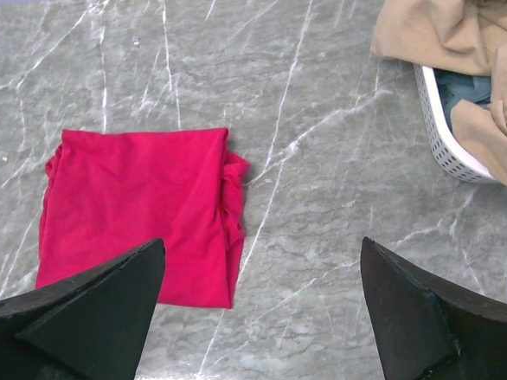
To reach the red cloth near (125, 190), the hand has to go left.
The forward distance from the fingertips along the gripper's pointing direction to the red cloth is 20cm.
